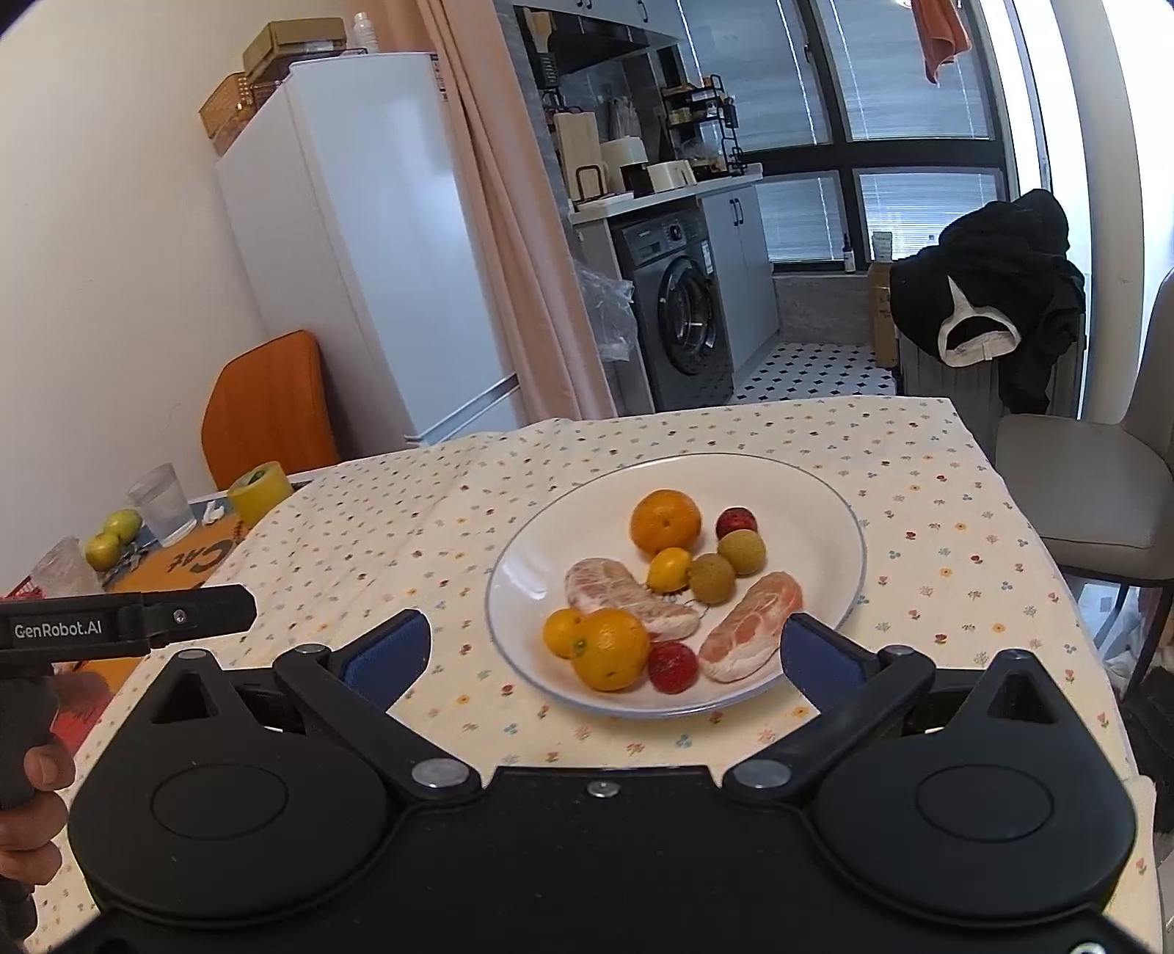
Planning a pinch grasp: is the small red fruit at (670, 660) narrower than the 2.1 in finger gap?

yes

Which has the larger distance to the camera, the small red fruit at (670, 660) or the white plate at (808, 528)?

the white plate

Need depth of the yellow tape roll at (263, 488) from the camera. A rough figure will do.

22 in

